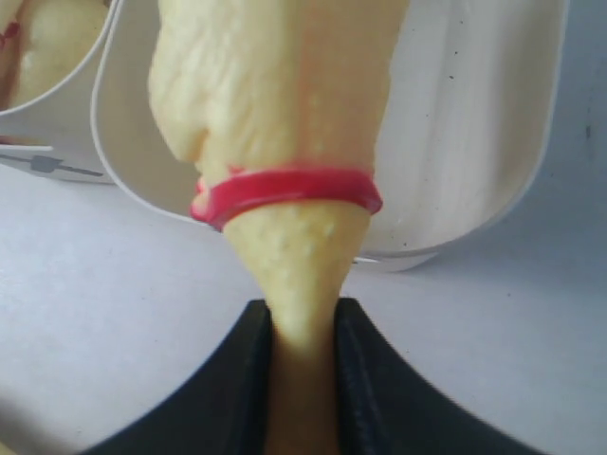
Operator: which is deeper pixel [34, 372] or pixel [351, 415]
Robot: Pixel [34, 372]
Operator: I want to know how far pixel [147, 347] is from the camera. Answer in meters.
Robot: 0.316 m
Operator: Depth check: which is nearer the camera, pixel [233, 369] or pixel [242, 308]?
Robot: Pixel [233, 369]
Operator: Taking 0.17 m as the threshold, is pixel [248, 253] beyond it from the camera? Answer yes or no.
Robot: No
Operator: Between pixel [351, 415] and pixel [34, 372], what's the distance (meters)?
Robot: 0.320 m
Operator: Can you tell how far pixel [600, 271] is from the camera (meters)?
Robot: 0.284 m
